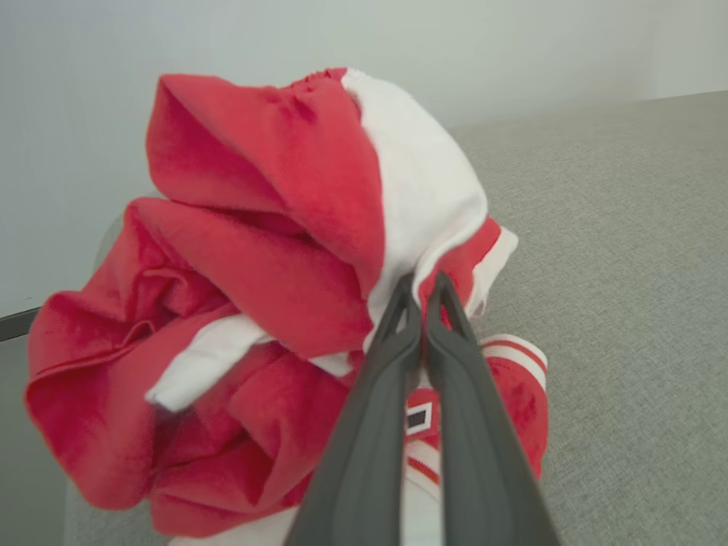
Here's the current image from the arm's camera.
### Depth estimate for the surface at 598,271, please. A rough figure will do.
239mm.

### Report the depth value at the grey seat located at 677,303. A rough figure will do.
218mm.

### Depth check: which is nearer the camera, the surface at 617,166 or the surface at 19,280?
The surface at 617,166.

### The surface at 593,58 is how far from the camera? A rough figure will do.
580mm.

